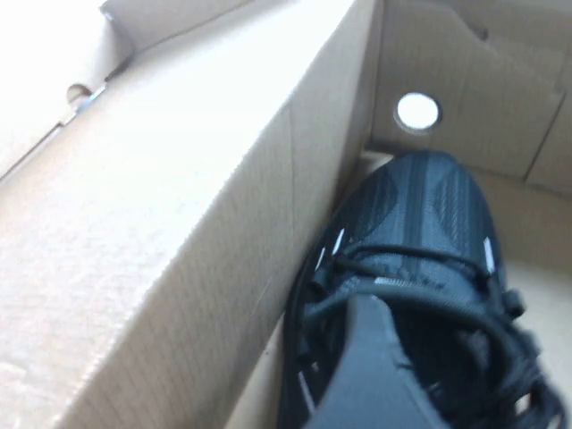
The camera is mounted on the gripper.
distance from camera to point (41,284)? Roughly is fine. Reply in plain English.
18 cm from the camera.
Is the gap between the camera and point (380,16) smaller than 70 cm? (yes/no)
yes
Depth to point (101,398), please. Roughly is fine. Reply in plain English.
It's roughly 14 cm from the lens.
Does point (247,268) fall at a range of less than 29 cm from the camera? (yes/no)
yes
